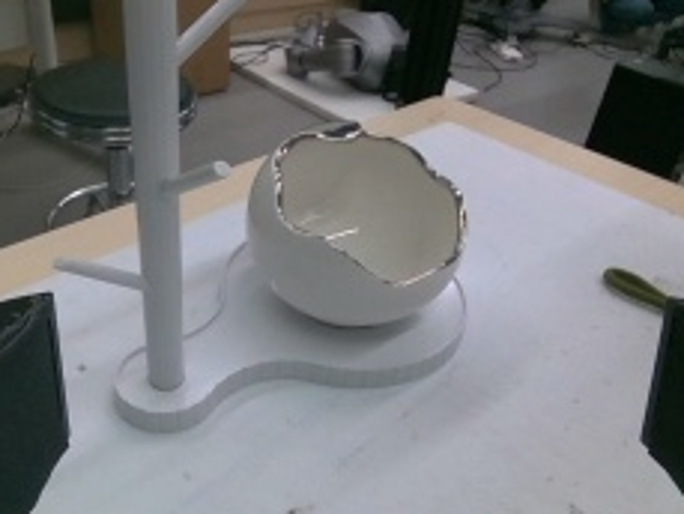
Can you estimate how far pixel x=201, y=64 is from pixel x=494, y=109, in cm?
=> My estimate is 123.2 cm.
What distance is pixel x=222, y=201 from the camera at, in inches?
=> About 21.6 in.
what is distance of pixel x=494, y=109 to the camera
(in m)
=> 2.820 m from the camera.
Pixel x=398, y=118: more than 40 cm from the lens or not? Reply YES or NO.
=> YES
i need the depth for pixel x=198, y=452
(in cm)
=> 33.4 cm from the camera.
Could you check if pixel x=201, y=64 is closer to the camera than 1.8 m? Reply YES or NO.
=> NO
